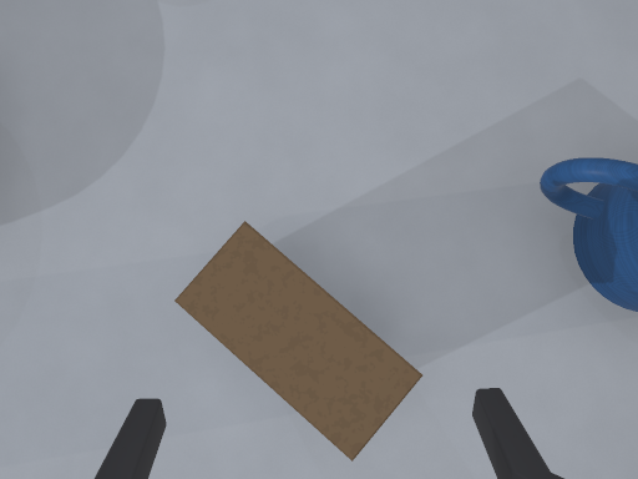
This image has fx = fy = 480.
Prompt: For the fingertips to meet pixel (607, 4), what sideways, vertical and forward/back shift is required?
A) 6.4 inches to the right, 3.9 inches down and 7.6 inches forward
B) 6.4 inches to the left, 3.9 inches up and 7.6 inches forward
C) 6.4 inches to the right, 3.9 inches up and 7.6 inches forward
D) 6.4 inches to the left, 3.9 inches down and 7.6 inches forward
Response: C

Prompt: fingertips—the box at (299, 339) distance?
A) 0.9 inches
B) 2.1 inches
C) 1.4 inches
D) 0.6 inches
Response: C

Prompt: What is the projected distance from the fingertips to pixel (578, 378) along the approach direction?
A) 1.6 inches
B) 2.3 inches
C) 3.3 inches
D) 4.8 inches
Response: C

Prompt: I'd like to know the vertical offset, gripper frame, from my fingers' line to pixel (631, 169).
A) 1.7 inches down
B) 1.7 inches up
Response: B

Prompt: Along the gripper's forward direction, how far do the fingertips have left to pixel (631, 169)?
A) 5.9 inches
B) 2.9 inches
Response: B

